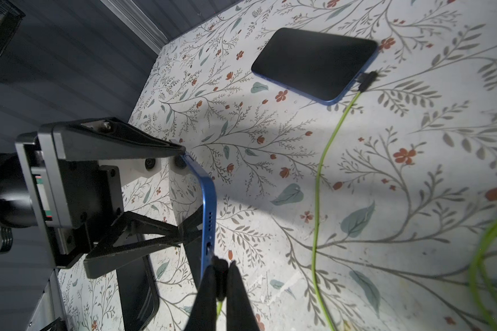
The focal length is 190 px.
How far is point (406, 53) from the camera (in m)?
0.18
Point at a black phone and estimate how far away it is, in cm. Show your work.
Position in the image: (315, 63)
Edges: (299, 93), (325, 33)
Size in pixels = √((325 - 299)² + (93 - 33)²) = 65 px
Real size ≈ 7.7 cm
Distance from the camera = focal length × real size / size in pixels = 190 × 7.7 / 65 = 22.5 cm
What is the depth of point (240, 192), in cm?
23.7
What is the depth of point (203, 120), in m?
0.34
